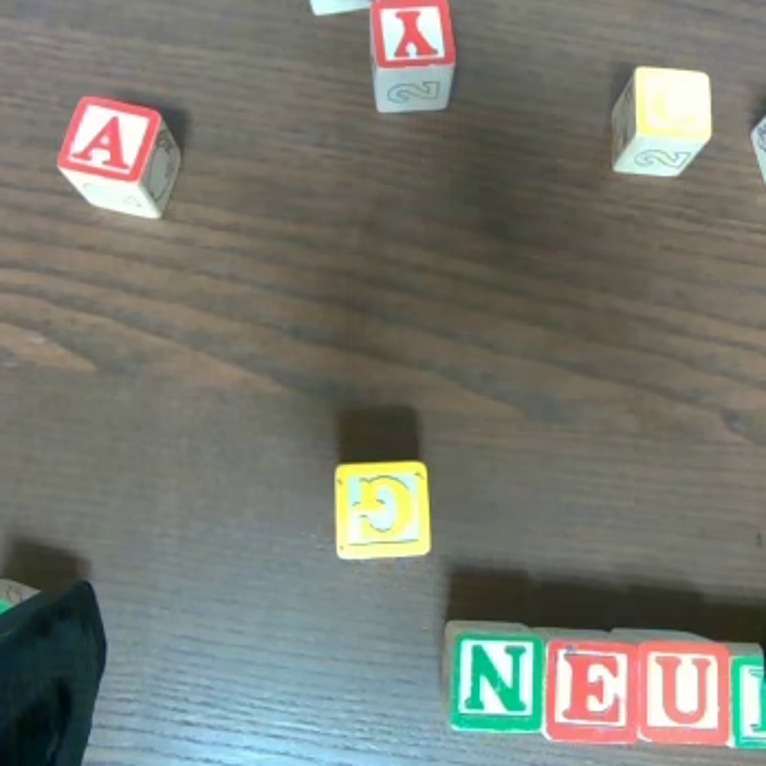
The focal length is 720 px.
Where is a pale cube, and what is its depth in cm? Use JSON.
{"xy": [665, 102], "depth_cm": 27.4}
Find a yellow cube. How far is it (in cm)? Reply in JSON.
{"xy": [381, 489], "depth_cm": 23.6}
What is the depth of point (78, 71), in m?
0.29
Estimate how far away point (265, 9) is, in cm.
30.6
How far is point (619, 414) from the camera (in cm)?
27.9
